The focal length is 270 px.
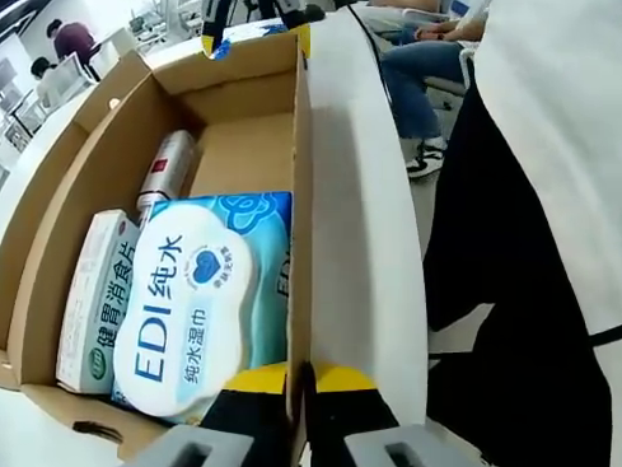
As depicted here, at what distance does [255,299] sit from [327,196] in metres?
0.116

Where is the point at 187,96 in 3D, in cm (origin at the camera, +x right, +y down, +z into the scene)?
(-12.6, -14.6, 23.4)

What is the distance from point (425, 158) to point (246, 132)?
1096mm

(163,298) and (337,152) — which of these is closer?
(163,298)

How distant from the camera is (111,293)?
0.127 metres

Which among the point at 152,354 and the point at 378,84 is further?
the point at 378,84

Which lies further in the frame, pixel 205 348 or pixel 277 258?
pixel 277 258

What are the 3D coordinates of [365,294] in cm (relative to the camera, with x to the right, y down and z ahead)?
(3.6, 3.9, 16.9)

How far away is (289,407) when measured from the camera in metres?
0.067

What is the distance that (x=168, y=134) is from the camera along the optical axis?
0.764ft

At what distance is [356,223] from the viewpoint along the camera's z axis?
0.195 m

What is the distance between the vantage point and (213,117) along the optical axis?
26.6 cm

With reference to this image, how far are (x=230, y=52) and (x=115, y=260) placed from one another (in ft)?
0.657

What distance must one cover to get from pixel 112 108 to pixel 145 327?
0.282 meters

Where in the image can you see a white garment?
(585,129)

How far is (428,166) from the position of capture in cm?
112.5

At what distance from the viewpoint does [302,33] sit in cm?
26.0

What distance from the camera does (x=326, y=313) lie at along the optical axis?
0.166 meters
